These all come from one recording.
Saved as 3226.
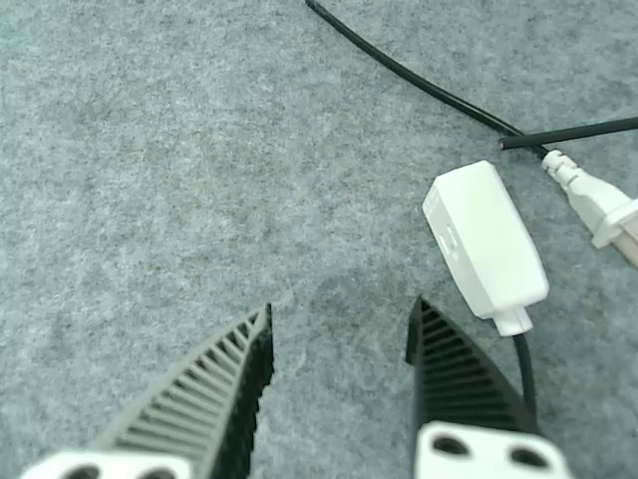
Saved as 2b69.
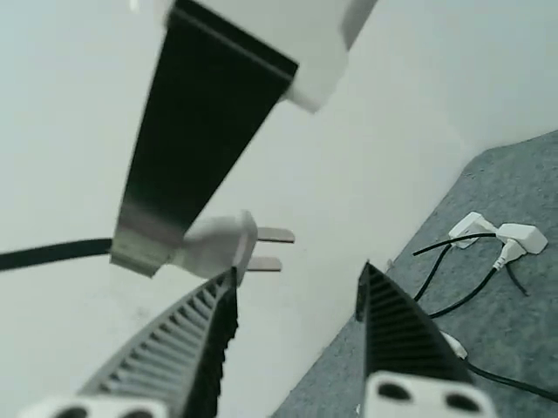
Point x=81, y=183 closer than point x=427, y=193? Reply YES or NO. YES
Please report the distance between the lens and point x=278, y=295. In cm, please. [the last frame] 59.4
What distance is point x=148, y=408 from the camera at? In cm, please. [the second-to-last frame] 8.6
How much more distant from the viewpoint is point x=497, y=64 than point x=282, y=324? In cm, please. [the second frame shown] 9.7
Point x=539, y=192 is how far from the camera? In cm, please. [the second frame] 52.6
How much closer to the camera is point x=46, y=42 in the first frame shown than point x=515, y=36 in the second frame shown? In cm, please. 42.2
